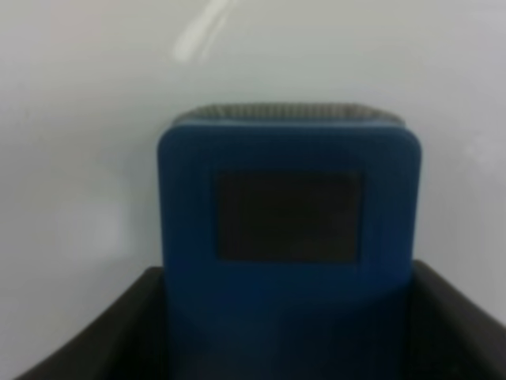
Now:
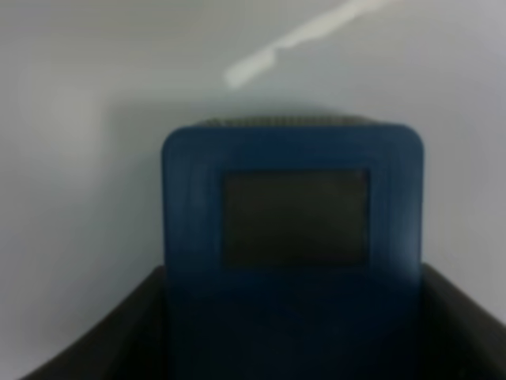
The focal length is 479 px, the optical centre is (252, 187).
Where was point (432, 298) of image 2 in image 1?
on the gripper
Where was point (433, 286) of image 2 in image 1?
on the gripper
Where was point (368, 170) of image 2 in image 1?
moved
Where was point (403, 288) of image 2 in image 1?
moved
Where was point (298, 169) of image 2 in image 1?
moved
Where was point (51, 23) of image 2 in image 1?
out of view
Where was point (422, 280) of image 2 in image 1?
on the gripper
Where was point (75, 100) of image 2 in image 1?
out of view
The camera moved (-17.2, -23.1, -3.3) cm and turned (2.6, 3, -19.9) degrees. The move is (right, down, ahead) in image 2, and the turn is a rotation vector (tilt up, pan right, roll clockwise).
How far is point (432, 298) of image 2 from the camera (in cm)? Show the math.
Match in image 1: it moves with the camera, so can't triangulate
Depth by eye ≈ 9.4 cm
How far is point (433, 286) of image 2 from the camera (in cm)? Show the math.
Match in image 1: it moves with the camera, so can't triangulate
Depth by eye ≈ 9.6 cm
